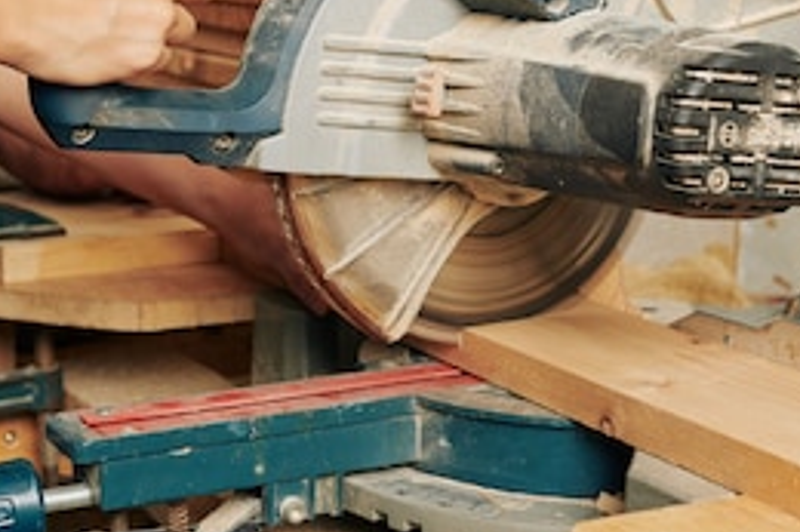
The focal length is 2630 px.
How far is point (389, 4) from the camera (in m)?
1.50
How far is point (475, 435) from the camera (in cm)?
147.4
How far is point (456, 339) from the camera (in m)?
1.58
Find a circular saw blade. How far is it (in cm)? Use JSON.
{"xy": [444, 250], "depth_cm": 155.2}
